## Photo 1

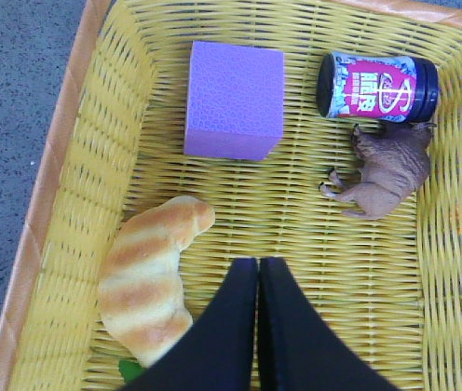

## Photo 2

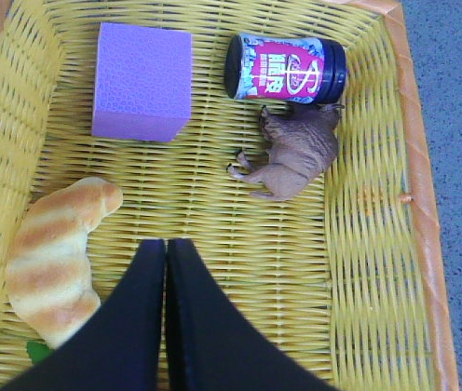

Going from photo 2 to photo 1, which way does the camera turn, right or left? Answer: left
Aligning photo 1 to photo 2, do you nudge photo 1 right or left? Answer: left
